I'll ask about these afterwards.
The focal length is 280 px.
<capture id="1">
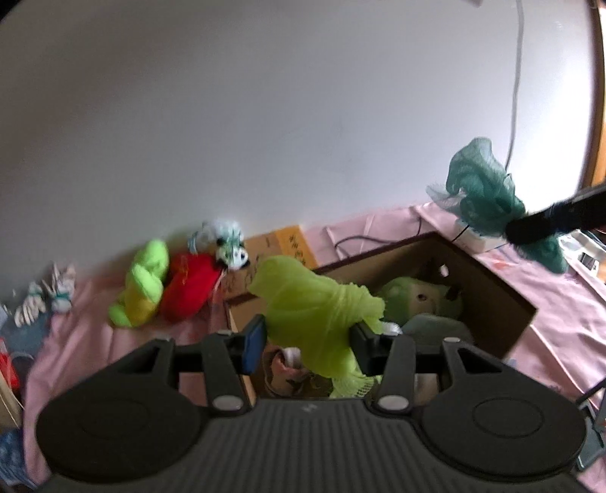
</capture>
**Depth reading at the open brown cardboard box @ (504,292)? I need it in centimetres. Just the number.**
29.3

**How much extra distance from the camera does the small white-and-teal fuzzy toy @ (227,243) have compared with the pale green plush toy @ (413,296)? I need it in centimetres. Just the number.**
16.7

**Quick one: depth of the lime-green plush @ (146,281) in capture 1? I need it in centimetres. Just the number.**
40.3

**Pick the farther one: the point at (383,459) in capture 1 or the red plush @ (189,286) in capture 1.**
red plush @ (189,286) in capture 1

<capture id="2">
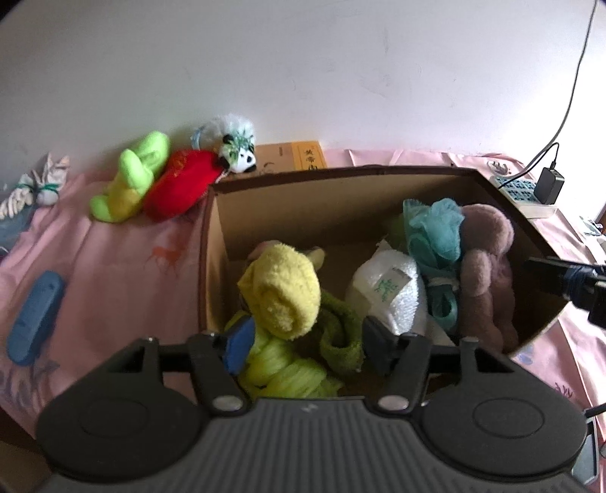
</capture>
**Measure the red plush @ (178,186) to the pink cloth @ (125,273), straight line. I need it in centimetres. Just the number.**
14.5

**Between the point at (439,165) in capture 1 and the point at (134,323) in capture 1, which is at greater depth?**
point at (439,165) in capture 1

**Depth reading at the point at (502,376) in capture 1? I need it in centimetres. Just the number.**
6.1

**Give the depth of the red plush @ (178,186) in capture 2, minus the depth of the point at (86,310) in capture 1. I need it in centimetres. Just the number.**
-8.2

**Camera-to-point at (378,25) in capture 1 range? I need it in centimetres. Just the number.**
42.2

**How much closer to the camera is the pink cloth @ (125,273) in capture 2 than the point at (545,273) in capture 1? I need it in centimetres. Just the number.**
10.7

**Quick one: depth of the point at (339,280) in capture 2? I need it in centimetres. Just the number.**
31.2

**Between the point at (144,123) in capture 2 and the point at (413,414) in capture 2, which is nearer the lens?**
point at (413,414) in capture 2

